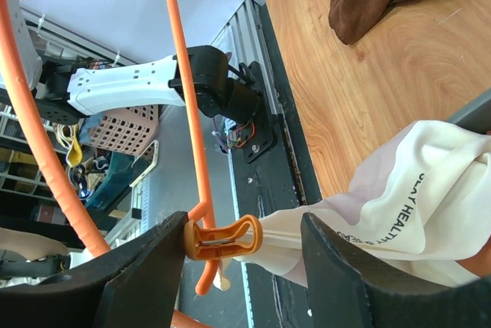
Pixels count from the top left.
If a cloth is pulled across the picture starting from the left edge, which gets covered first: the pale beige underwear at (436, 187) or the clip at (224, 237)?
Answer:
the clip
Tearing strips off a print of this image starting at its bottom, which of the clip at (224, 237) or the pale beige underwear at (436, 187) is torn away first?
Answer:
the clip
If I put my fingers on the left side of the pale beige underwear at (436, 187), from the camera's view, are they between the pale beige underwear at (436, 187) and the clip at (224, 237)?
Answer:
yes
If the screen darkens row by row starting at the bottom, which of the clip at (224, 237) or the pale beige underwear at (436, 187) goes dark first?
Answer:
the clip
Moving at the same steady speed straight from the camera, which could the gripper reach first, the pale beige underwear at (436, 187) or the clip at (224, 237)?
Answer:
the clip
